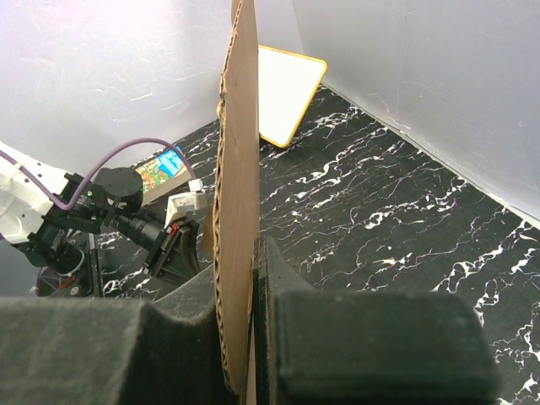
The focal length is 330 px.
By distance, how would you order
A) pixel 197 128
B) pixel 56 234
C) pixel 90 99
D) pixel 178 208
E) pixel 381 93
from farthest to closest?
pixel 197 128
pixel 90 99
pixel 381 93
pixel 56 234
pixel 178 208

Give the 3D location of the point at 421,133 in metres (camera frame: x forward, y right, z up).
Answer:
(0.683, 0.312, 0.149)

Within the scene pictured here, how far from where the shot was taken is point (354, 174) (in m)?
0.683

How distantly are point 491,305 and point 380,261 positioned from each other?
0.163 metres

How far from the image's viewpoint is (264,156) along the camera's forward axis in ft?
2.623

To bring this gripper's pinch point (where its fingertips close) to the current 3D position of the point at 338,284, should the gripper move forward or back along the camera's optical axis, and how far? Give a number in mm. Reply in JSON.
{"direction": "forward", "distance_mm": 390}

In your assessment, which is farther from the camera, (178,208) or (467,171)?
(467,171)

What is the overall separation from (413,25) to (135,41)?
2.025 feet

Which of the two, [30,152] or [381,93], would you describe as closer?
[381,93]

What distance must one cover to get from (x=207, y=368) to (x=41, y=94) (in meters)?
0.931

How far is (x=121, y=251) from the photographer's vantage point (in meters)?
0.730

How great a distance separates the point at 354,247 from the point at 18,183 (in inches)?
21.23

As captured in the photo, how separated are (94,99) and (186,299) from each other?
907mm

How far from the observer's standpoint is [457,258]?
512 mm

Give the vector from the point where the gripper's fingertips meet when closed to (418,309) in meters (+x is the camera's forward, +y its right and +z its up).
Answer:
(-0.116, 0.023, 0.006)

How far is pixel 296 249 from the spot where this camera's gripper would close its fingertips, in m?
0.465

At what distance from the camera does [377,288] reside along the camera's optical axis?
0.516m

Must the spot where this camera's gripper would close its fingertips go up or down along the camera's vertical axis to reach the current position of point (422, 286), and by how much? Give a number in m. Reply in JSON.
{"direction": "down", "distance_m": 0.106}

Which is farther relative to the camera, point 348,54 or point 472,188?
point 348,54

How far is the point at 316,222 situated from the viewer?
2.071 feet

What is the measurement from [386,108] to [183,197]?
509 mm

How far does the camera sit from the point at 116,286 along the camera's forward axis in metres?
0.670

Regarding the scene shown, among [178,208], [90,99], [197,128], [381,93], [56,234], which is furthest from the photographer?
[197,128]

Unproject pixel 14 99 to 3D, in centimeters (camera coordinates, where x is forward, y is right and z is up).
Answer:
(75.6, -58.9, 24.5)

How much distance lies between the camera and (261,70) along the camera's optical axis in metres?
0.845

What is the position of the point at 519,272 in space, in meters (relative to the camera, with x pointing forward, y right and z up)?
(0.474, 0.359, -0.097)

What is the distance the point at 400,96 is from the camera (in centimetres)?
69.0
